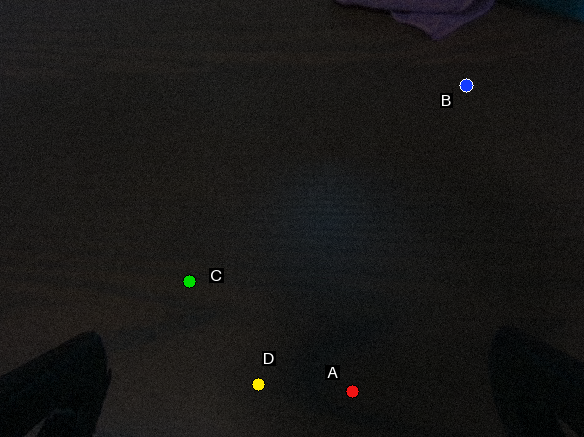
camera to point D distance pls 0.18 m
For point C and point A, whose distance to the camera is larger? point C
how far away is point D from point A 0.04 m
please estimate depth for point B 0.26 m
